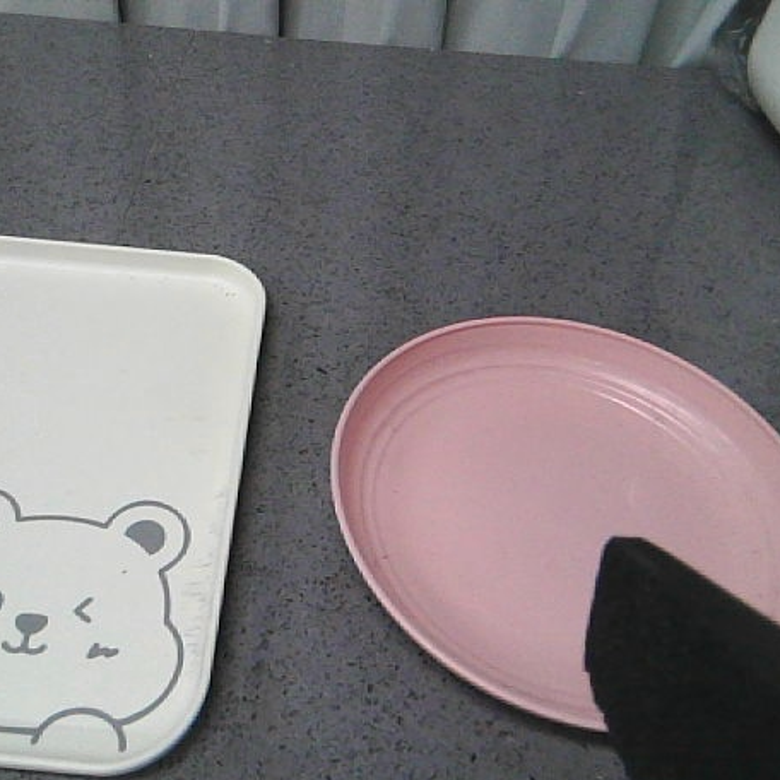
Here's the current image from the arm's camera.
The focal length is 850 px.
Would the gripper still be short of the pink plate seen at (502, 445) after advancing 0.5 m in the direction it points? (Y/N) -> N
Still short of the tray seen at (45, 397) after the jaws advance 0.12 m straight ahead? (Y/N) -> Y
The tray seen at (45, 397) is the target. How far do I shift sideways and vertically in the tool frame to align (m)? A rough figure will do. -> Left by 0.11 m, then down by 0.08 m
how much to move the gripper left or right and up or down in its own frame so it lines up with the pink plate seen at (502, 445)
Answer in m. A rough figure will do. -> Right by 0.10 m, then down by 0.09 m
